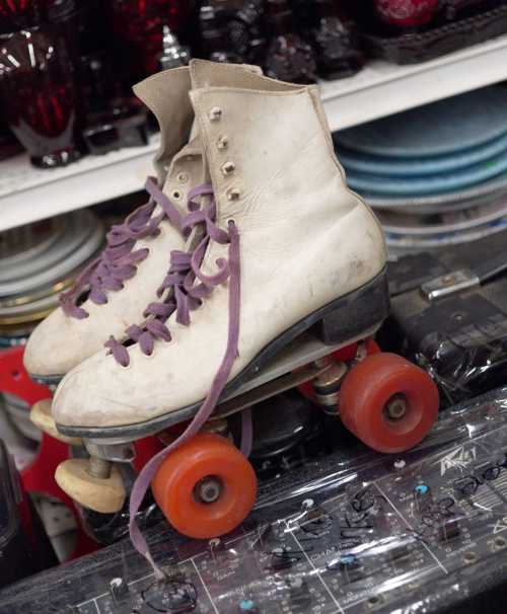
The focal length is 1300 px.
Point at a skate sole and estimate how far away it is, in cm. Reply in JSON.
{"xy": [267, 366], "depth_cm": 89.6}
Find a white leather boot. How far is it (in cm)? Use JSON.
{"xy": [241, 264], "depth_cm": 87.8}
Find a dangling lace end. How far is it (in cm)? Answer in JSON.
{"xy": [208, 401], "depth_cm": 85.7}
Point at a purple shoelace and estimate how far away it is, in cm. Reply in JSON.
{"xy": [183, 304], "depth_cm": 87.8}
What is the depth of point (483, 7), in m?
1.150
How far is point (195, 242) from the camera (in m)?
0.907
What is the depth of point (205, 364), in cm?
86.4
